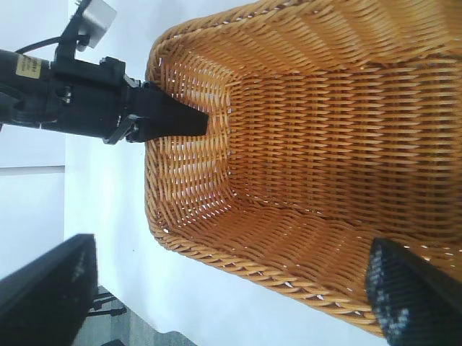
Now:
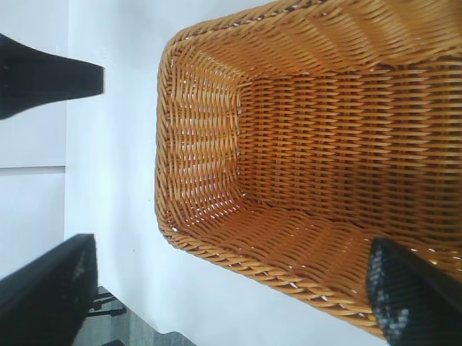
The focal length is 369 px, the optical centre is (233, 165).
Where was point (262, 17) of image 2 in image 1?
[252, 15]
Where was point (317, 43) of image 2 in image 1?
[308, 41]
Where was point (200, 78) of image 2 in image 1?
[189, 77]
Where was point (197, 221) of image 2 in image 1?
[189, 222]
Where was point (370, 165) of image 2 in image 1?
[362, 163]
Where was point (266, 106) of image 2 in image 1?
[257, 105]
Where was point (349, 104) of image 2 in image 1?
[339, 103]
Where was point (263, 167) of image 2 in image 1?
[255, 166]
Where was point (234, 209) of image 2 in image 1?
[225, 209]
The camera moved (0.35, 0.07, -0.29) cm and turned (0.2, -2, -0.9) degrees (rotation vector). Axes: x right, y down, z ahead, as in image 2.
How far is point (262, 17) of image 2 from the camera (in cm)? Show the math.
Same point in image 1: (252, 15)
Lens distortion: small
Corrected for the turn = (252, 15) rotated by (-0.2, 2, 0.9) degrees = (267, 17)
Shift in x = 267 - 262 = 5 px, too small to triangulate
Depth ≈ 24.1 cm
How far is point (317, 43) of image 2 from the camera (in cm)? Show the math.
Same point in image 1: (308, 41)
Lens distortion: small
Corrected for the turn = (308, 41) rotated by (-0.2, 2, 0.9) degrees = (323, 43)
Shift in x = 323 - 317 = 6 px, too small to triangulate
Depth ≈ 25.3 cm
